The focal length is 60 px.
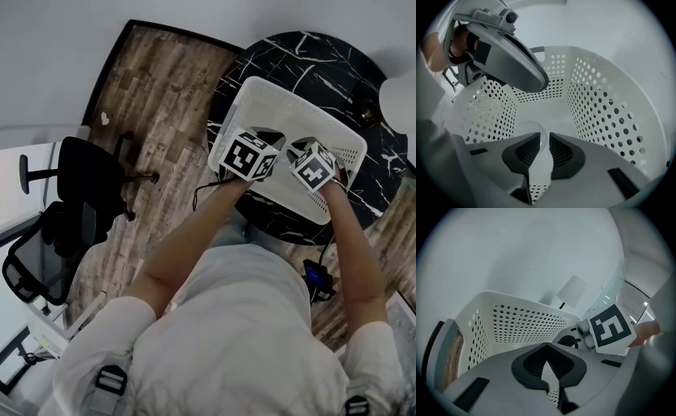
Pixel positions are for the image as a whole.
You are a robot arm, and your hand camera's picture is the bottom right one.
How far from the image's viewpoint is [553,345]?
0.324 feet

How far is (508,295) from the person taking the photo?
115mm

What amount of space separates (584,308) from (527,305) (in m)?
1.083

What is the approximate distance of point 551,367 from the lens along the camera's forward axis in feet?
0.277

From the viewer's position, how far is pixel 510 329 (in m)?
0.172

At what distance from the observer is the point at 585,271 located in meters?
0.541

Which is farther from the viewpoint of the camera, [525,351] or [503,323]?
[503,323]

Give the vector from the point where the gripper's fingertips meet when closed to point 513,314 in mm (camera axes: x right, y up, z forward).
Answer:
(-92, 48, 36)

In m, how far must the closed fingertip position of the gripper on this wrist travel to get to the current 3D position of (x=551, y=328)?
0.145

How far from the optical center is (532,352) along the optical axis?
0.226 feet

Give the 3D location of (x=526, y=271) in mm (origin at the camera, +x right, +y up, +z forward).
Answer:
(-149, 311, 403)

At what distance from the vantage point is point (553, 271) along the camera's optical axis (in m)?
0.470

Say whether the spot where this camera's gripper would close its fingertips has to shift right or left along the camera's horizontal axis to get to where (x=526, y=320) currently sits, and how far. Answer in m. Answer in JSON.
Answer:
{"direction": "left", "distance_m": 0.064}

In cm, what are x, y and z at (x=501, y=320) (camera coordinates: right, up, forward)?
(-11.8, -2.4, 14.3)

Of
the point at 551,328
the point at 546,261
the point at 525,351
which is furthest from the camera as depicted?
the point at 546,261

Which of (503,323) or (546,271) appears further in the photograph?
(546,271)

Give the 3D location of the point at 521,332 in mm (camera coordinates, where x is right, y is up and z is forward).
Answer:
(-84, -69, 201)

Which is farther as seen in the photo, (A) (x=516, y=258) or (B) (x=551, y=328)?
(A) (x=516, y=258)

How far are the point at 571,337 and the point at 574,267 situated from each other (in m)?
0.643

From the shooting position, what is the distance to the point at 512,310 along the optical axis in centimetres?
13.9

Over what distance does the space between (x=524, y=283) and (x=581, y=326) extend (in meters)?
0.498

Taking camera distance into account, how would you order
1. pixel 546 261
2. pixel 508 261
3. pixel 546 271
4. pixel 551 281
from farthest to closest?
pixel 551 281, pixel 546 271, pixel 546 261, pixel 508 261

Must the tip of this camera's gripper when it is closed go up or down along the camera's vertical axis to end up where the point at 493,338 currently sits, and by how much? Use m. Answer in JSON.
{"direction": "down", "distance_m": 0.038}

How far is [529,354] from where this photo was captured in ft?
0.211

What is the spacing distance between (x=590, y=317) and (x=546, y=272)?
50.1 cm

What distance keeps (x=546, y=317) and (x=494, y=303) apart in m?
0.145

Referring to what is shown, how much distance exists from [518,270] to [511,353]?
1.655 feet
